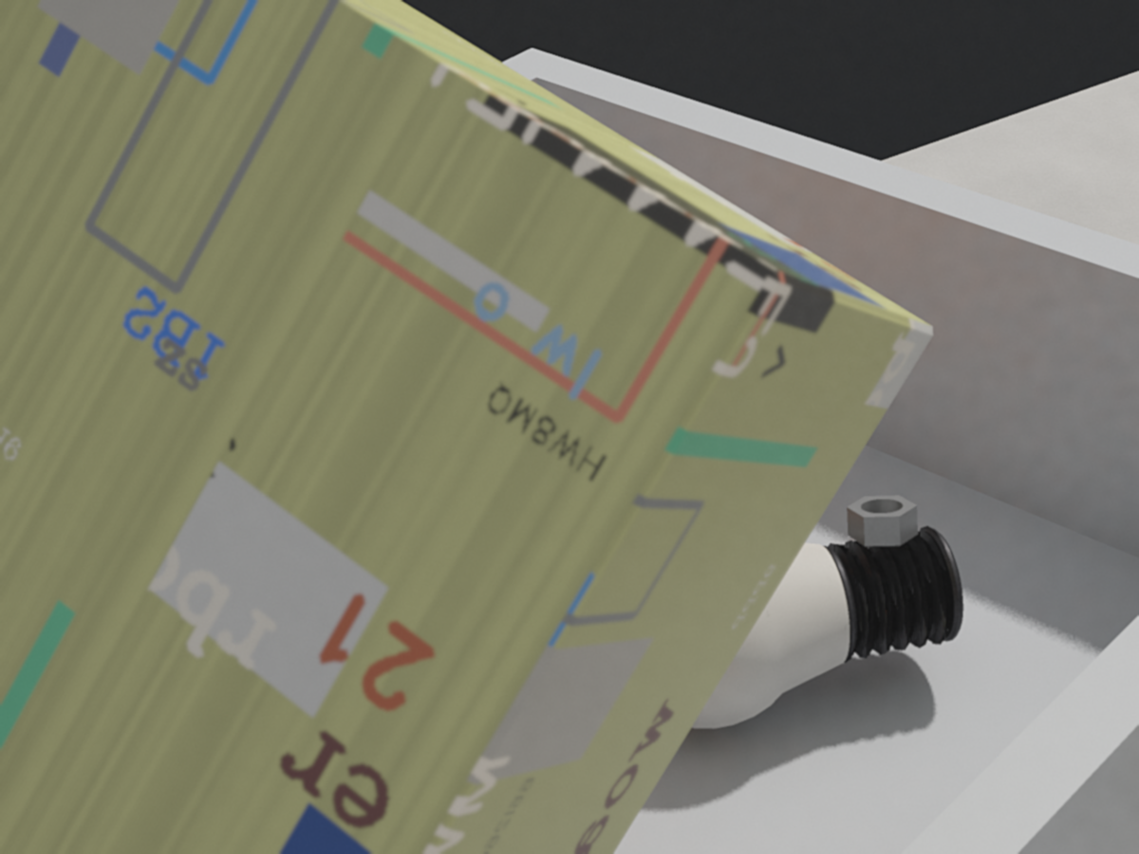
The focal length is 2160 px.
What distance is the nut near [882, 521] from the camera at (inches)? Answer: ~17.9 inches
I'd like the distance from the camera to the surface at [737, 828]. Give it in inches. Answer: ~17.1 inches
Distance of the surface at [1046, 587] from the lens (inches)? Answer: ~19.6 inches
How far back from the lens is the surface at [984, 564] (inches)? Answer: ~20.0 inches
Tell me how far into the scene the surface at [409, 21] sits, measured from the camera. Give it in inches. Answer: ~9.8 inches
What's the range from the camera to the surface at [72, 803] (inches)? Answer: ~8.9 inches
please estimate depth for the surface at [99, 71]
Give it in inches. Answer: ~9.0 inches
